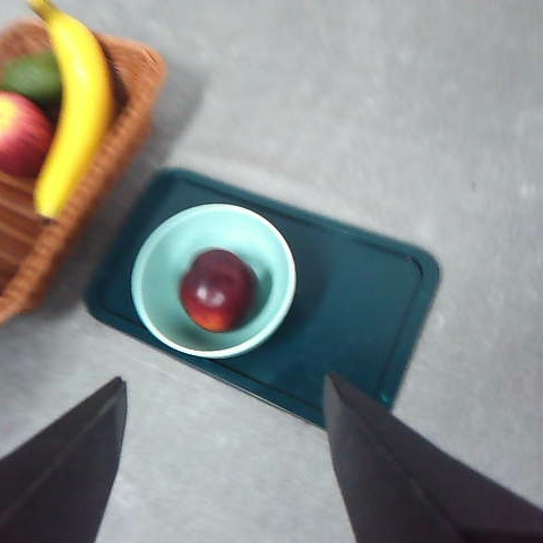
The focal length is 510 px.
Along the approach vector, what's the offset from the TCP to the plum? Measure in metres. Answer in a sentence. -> I'd say 0.237m.
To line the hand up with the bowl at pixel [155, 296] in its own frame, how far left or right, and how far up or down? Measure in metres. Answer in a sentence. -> Move the gripper 0.053m to the left and 0.091m down.
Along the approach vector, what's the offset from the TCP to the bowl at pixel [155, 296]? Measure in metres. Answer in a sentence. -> I'd say 0.257m.
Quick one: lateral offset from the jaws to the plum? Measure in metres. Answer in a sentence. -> It comes to 0.004m to the left.
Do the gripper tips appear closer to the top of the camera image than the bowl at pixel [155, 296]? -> No.
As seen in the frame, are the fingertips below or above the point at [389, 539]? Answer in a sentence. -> The fingertips appear above the point at [389, 539] in the frame.
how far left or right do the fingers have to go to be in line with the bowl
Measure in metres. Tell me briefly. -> Estimate: 0.053m to the left.
